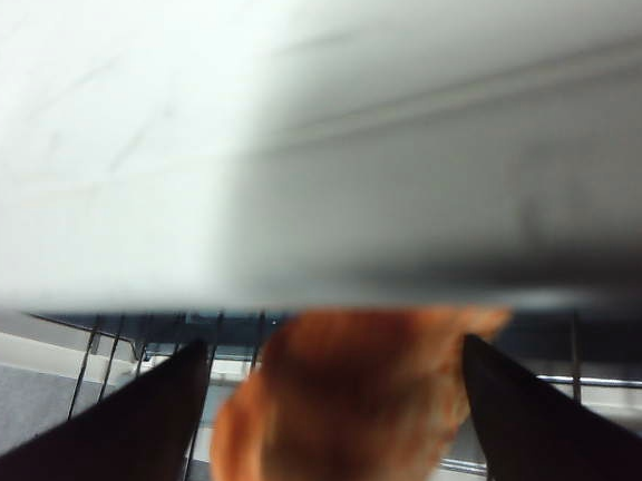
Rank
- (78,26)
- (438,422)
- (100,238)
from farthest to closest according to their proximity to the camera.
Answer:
(438,422) > (78,26) > (100,238)

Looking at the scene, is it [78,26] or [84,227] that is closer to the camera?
[84,227]

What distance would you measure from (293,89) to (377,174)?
1.2cm

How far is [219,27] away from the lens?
60 mm

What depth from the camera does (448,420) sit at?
0.398 feet

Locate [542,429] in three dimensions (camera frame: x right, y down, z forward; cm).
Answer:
(3.6, 3.1, 8.2)

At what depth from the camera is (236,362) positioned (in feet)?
0.821

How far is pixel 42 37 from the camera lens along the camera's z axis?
0.093 meters

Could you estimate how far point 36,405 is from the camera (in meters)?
0.410

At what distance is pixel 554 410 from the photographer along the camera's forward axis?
8.5cm

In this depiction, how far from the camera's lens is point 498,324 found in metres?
0.131

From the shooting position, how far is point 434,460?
0.121 metres

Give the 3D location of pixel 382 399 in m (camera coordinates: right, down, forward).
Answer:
(0.014, 0.037, 0.116)

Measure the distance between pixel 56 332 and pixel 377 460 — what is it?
201 mm

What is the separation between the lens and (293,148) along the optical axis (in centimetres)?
5.1

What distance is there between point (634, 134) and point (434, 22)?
0.020 meters

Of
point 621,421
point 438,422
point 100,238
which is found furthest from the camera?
point 621,421

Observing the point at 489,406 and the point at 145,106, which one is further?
the point at 489,406

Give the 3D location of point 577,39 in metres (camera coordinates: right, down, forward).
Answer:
(0.022, -0.017, 0.042)

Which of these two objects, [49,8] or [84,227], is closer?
[84,227]

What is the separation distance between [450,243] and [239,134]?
0.025m

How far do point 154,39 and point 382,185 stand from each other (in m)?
0.040

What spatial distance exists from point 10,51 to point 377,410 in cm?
10.8
